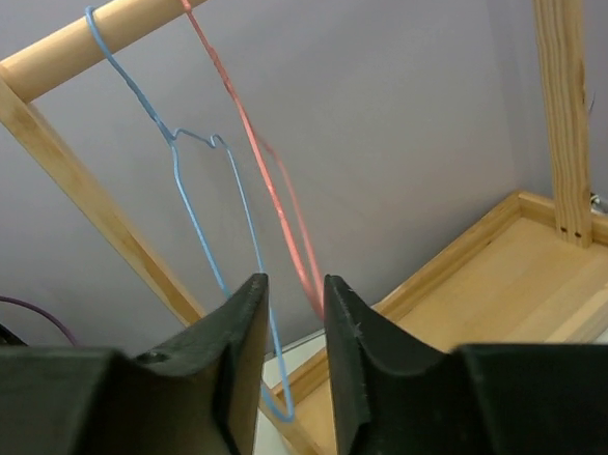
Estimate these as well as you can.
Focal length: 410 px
Input: Pick the farther one: pixel (111, 206) or pixel (499, 256).
Output: pixel (499, 256)
Input: How far away from the viewer does the wooden rail at pixel (122, 25) sit?
Output: 28.0 cm
Input: i need the depth for pixel (214, 217)
Output: 62.1 cm
Input: When you look at this photo, can you tell me which of the two, pixel (530, 49) or pixel (446, 228), is positioned farther away from the camera that took it?
Output: pixel (446, 228)
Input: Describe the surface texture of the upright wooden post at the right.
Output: Light wood with visible grain
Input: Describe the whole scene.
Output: A black gripper reaches toward a wooden frame with a round bar, from which a blue loop and a pinkish-red loop hang. A shallow wooden tray or base with raised edges sits to the right, against a plain grey background.
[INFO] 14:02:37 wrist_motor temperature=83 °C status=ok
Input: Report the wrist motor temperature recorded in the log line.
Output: The wrist motor temperature is 83 °C.
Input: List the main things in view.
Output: Wooden frame, round wooden bar, blue loop, red loop, wooden tray or base, black gripper
